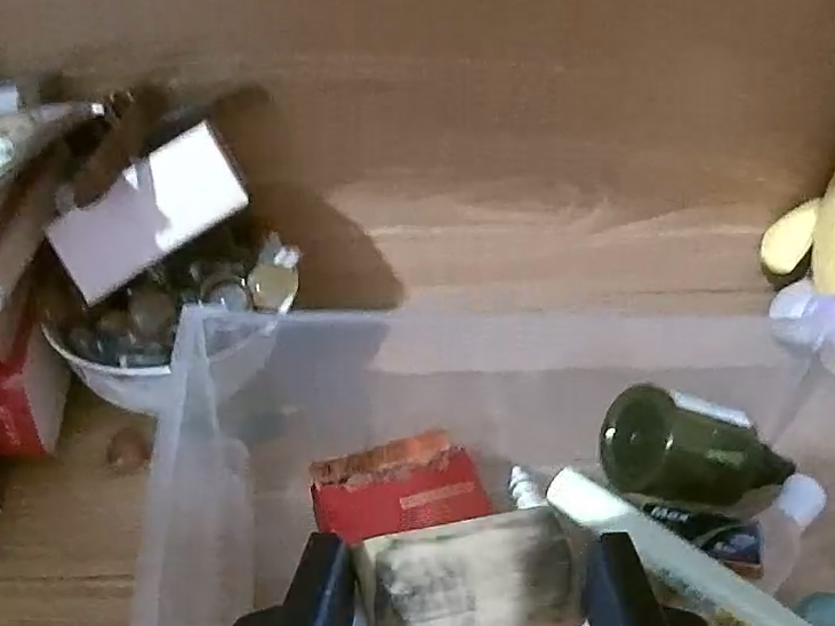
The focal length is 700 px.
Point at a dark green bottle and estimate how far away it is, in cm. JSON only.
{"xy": [666, 444], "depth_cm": 24.3}
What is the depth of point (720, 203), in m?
0.38
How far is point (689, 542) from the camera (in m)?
0.24
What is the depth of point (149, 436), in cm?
26.7
